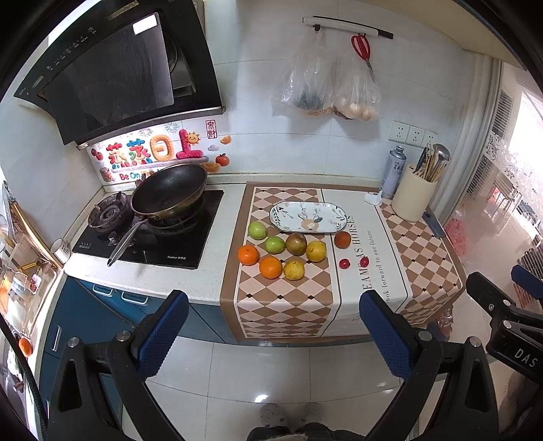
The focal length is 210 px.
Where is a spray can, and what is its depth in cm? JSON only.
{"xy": [396, 158], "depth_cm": 70.0}
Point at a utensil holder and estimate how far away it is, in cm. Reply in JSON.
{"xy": [413, 195], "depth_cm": 65.8}
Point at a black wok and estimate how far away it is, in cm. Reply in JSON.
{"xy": [168, 192], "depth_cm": 75.4}
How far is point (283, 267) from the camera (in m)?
0.603
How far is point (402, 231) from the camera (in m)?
0.697
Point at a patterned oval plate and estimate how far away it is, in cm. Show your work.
Pixel: (289, 216)
Edge pixels: (269, 216), (346, 218)
Span in pixels = sqrt((346 - 269)^2 + (218 - 216)^2) = 77 px
Actual span: about 27.6 cm
Distance = focal length * actual span / span in pixels = 210 * 27.6 / 77 = 75.3 cm
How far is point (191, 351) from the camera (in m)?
1.060
